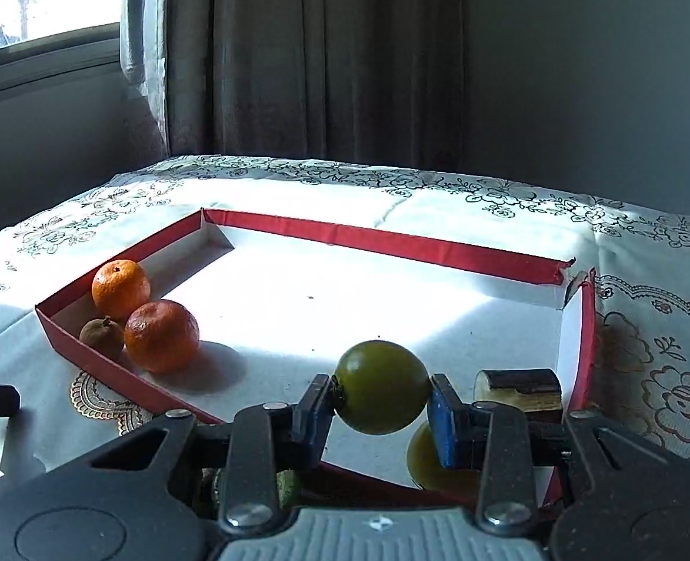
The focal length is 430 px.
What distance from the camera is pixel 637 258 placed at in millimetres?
345

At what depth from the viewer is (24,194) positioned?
73.2 centimetres

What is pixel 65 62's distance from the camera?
70.5 cm

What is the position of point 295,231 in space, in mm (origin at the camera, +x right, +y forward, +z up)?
(-40, 349, 39)

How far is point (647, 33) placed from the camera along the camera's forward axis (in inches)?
29.19

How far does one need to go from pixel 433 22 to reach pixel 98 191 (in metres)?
0.978

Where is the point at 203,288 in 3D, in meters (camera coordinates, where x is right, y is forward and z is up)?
(-0.108, 0.322, -0.006)

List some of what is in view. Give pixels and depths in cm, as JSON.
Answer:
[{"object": "red tray", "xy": [581, 335], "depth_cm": 21.3}, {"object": "green fruit", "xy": [382, 387], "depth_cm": 12.2}]

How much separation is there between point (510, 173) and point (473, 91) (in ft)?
0.859

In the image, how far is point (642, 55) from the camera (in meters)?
0.772

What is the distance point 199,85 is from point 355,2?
39.7 centimetres

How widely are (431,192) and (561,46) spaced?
801 mm

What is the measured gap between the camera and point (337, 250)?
1.094 ft

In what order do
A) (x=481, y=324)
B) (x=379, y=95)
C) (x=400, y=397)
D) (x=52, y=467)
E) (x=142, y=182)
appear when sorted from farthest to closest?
(x=379, y=95)
(x=142, y=182)
(x=481, y=324)
(x=52, y=467)
(x=400, y=397)

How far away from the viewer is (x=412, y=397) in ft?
0.405

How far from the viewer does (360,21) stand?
86.9 cm

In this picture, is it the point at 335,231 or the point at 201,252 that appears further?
the point at 201,252

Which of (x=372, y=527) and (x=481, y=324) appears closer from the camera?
(x=372, y=527)
